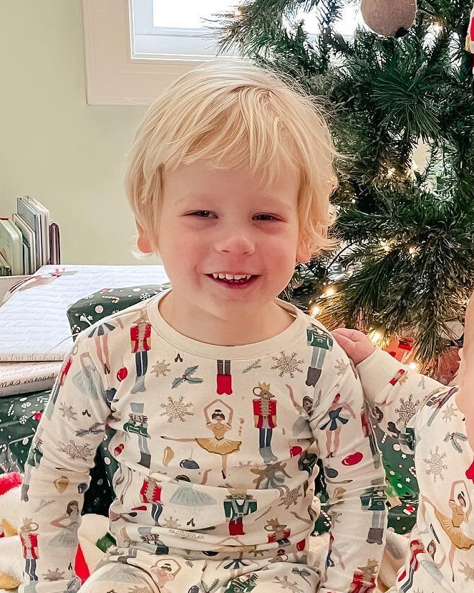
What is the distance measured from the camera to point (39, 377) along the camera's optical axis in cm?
150

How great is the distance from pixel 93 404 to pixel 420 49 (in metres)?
0.76

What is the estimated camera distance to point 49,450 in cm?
102

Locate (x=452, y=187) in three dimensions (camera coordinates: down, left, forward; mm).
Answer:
(-172, -343, 1440)

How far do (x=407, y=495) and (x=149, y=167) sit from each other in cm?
60

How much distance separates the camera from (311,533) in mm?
1061

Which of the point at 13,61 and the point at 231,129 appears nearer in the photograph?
the point at 231,129

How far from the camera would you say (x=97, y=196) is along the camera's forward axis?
236 centimetres

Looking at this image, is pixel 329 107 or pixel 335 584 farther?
pixel 329 107

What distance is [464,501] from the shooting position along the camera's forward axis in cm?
86

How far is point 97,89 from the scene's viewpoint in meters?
2.29

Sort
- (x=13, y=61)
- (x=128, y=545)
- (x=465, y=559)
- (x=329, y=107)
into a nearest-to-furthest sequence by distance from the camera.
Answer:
(x=465, y=559), (x=128, y=545), (x=329, y=107), (x=13, y=61)

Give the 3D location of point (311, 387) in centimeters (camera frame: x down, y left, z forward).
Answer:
(10, -8, 100)

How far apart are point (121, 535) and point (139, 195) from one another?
38cm

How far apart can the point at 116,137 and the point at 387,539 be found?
143 centimetres

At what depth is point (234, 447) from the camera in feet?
3.25

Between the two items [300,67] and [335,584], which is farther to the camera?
[300,67]

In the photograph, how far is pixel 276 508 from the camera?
3.32ft

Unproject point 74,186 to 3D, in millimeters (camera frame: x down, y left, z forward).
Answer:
(-266, 398, 2343)

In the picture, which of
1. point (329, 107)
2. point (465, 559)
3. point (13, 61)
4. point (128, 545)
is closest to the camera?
point (465, 559)

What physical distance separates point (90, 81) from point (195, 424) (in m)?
1.47

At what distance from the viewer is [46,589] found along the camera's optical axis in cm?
100

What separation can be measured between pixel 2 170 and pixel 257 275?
1.49 metres
